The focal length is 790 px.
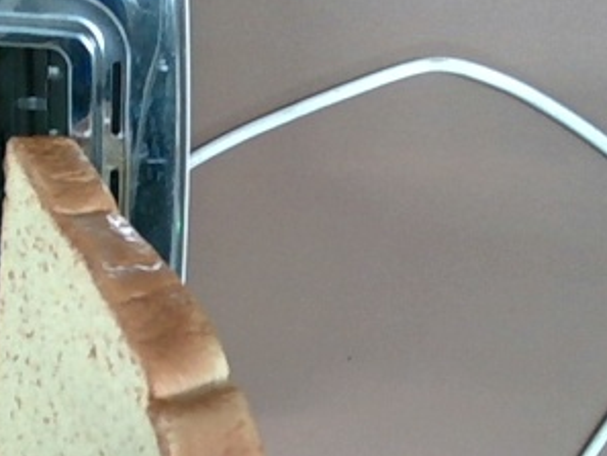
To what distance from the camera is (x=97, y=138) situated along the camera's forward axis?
0.23 m

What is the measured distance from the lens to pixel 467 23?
42.5 cm

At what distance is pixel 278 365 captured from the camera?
1.578ft

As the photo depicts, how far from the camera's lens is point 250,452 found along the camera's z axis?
0.14 metres

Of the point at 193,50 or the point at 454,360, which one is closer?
the point at 193,50

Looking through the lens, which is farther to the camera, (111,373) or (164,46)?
(164,46)

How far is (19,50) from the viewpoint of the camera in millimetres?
227

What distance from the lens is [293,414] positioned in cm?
49.6

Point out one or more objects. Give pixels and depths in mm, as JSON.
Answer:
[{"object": "bread", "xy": [107, 407], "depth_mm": 158}]

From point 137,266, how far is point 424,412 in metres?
0.38

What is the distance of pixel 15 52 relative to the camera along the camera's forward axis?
22.8 centimetres

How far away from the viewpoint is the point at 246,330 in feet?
1.53

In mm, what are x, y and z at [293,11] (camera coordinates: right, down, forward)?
(-6, -107, 406)

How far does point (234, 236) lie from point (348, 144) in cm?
8.1

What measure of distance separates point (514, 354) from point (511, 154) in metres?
0.14

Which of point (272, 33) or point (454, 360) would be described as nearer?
point (272, 33)

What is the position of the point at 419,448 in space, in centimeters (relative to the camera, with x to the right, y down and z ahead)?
(7.8, 14.8, 52.5)

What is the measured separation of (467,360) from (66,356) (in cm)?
36.9
